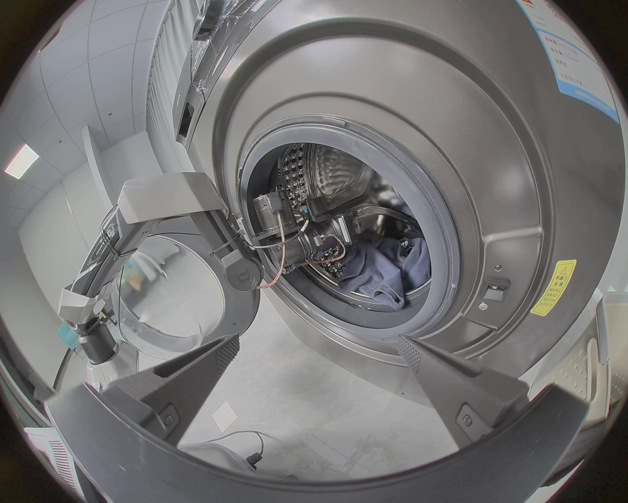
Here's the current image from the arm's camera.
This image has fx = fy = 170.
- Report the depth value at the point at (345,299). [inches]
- Approx. 13.5 in.
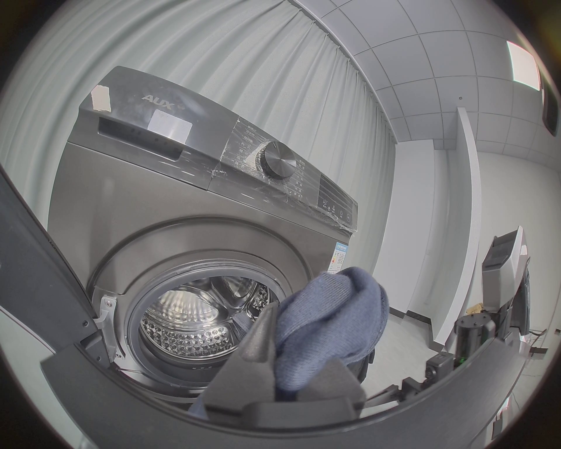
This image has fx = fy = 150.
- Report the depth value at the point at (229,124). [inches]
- Approx. 7.2 in.
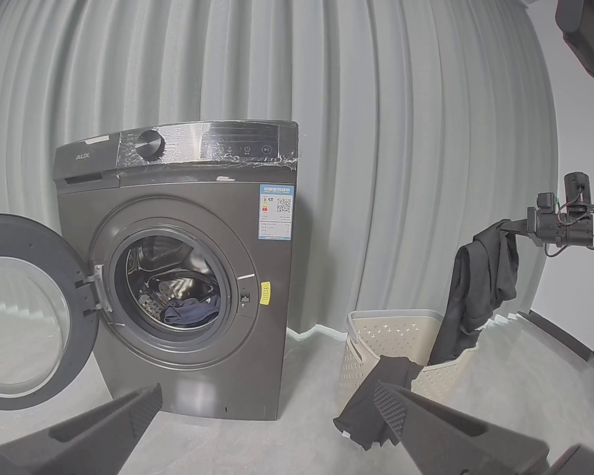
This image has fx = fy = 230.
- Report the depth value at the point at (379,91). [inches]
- Approx. 38.1 in.
